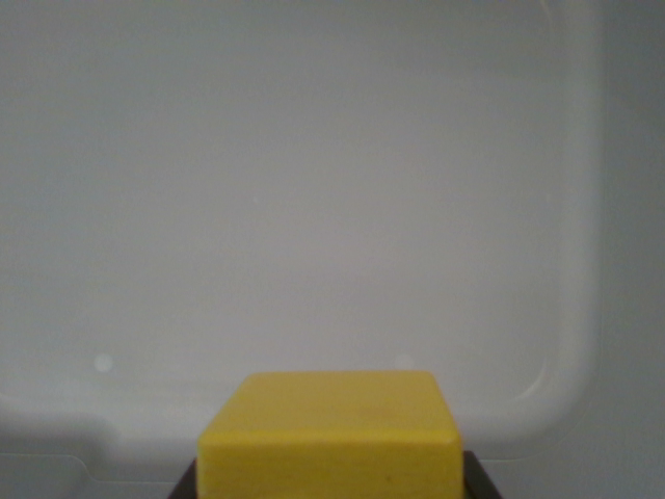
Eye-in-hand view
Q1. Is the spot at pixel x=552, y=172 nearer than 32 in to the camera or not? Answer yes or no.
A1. yes

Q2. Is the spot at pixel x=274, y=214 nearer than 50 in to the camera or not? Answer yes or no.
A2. yes

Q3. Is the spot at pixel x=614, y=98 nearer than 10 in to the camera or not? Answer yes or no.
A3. no

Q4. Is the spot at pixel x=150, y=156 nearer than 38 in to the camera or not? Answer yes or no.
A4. yes

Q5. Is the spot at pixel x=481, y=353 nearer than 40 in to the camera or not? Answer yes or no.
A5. yes

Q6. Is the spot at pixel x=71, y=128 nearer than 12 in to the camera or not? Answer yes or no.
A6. no

